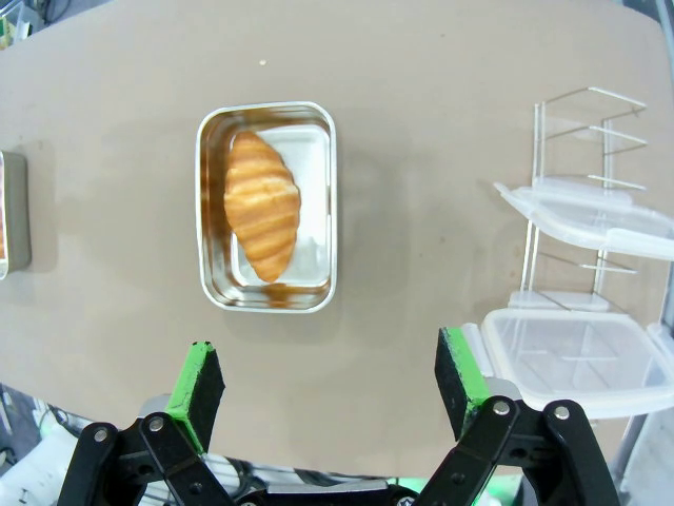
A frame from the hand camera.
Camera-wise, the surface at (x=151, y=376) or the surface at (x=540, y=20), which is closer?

The surface at (x=540, y=20) is closer to the camera.

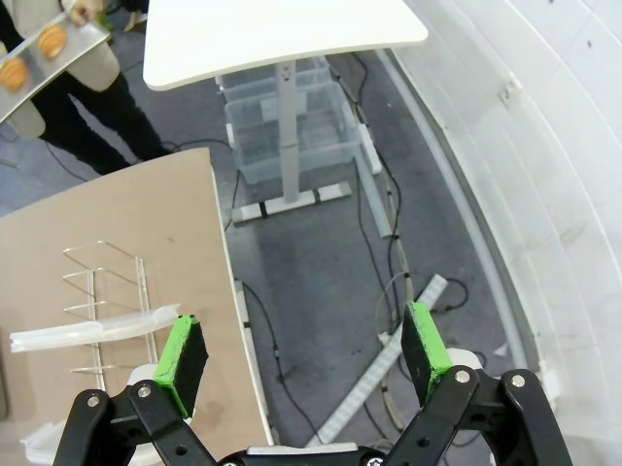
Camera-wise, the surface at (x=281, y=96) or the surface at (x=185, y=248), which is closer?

The surface at (x=185, y=248) is closer to the camera.

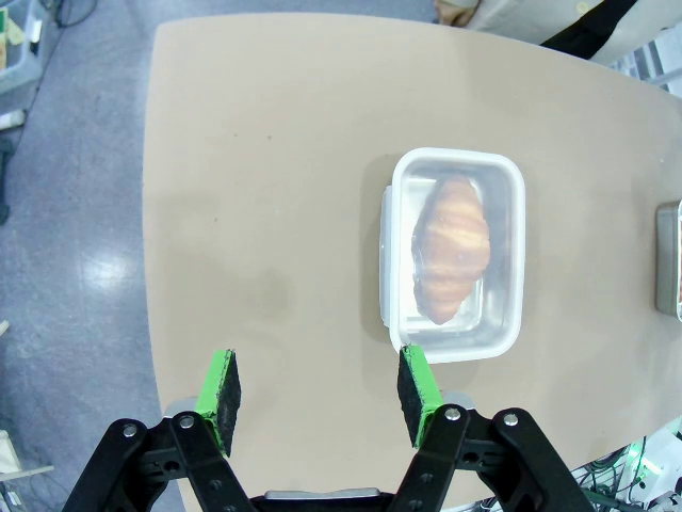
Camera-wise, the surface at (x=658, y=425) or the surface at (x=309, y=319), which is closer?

The surface at (x=309, y=319) is closer to the camera.

